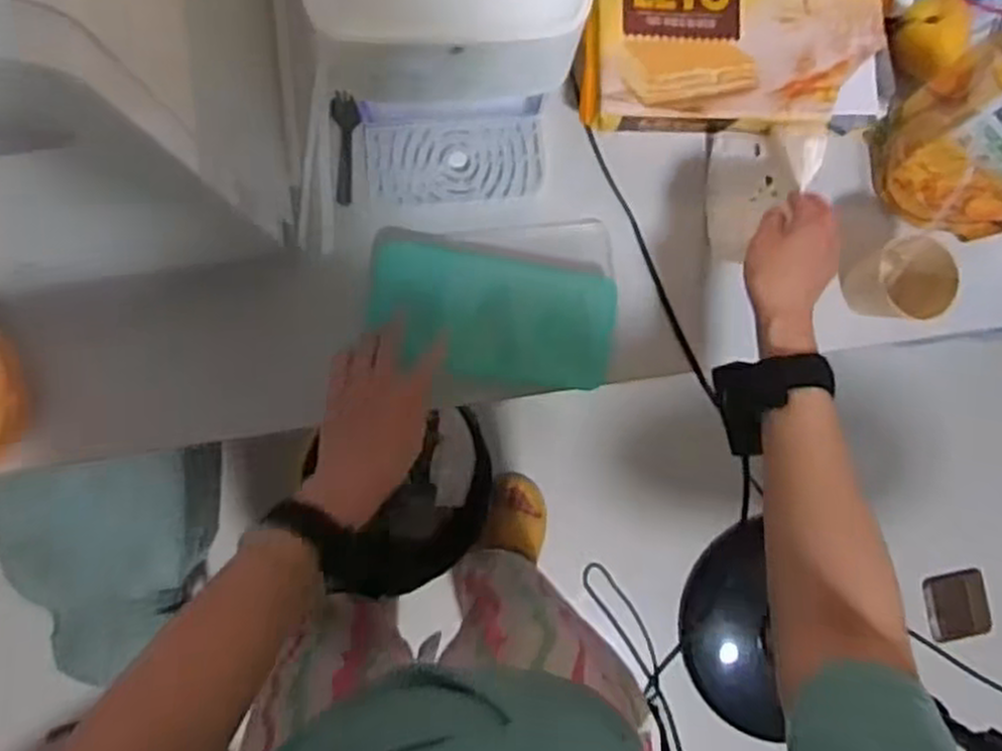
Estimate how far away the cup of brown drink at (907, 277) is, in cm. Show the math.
Opposite edges: (842, 279), (960, 279)
Actual size ≈ 10.5 cm
Size in the image = 960 - 842 = 118 px
Focal length ≈ 800 px
Depth = focal length · actual size / size in the image = 800 · 10.5 / 118 = 71.2 cm
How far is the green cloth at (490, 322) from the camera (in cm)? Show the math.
Opposite edges: (368, 294), (614, 343)
Actual size ≈ 21.6 cm
Size in the image = √((614 - 368)² + (343 - 294)²) = 251 px
Depth = focal length · actual size / size in the image = 800 · 21.6 / 251 = 68.8 cm
